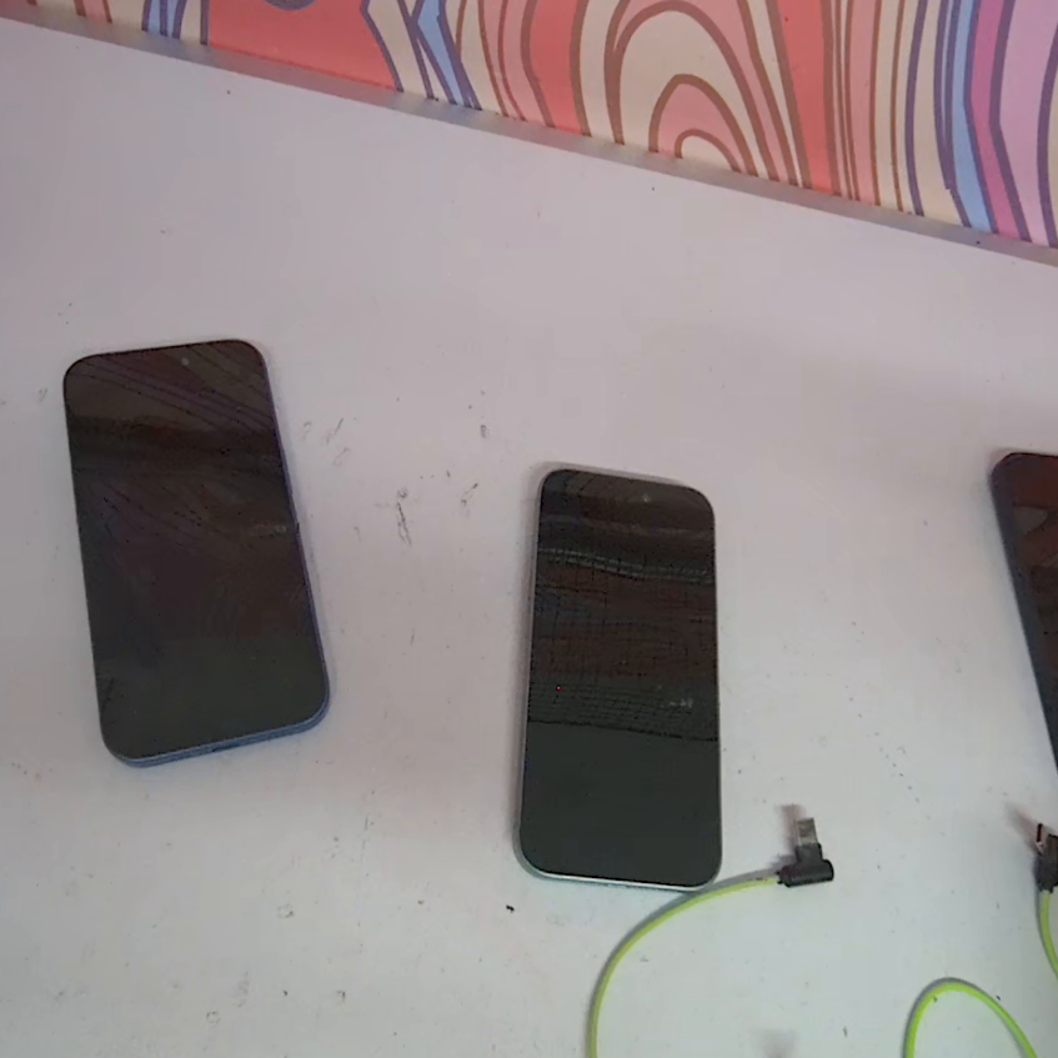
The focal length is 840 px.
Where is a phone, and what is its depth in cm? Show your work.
Location: (191, 550)
Opposite edges: (157, 349), (221, 747)
Size in pixels = sqrt((221 - 157)^2 + (747 - 349)^2) = 403 px
Actual size ≈ 14.7 cm
Distance = focal length * actual size / size in pixels = 840 * 14.7 / 403 = 30.6 cm
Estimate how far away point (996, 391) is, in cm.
40.0
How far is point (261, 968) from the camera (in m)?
0.253
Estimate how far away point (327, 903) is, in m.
0.263
